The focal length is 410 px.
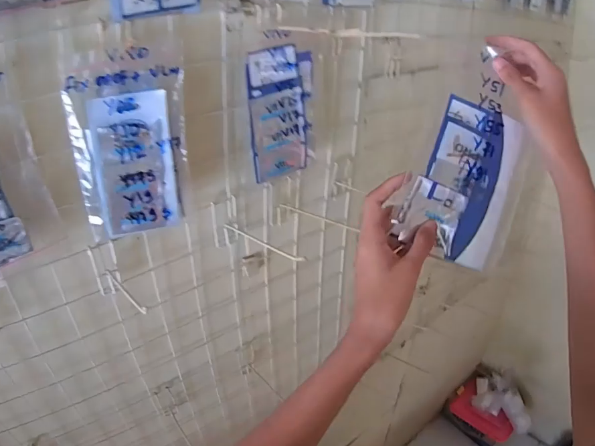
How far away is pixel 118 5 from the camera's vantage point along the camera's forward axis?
0.320m

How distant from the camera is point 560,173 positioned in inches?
11.25

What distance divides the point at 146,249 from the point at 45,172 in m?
0.161

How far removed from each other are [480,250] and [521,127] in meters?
0.121

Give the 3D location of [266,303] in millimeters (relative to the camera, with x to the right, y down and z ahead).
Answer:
(-50, 134, 669)

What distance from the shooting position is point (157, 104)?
1.220 feet

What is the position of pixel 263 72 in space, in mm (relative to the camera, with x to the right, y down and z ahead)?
(-40, -172, 448)

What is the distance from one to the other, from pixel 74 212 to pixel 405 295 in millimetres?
330

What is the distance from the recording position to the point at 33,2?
0.264 m

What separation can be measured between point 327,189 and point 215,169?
0.691ft

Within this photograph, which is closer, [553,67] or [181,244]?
[553,67]

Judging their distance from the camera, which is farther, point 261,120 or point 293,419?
point 261,120

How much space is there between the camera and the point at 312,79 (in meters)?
0.490

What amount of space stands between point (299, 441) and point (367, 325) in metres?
0.113

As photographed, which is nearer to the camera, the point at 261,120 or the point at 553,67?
the point at 553,67

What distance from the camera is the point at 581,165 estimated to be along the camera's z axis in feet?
0.912

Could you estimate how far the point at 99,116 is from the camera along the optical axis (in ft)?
1.161

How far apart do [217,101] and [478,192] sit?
0.298 meters

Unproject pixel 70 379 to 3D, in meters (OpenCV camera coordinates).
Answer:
(-0.306, 0.216, 0.465)

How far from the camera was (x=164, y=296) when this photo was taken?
1.737 feet

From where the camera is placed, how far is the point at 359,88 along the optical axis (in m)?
0.587
